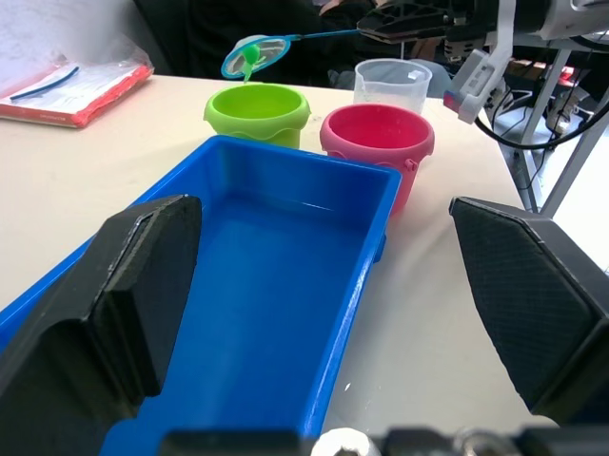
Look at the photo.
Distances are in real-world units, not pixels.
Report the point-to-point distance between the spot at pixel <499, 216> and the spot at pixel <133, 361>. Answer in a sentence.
The distance is about 8 centimeters.
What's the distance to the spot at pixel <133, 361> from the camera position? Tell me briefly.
Close to 6 centimeters.
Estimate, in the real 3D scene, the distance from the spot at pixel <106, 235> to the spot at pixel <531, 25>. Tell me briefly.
Somewhere around 29 centimeters.
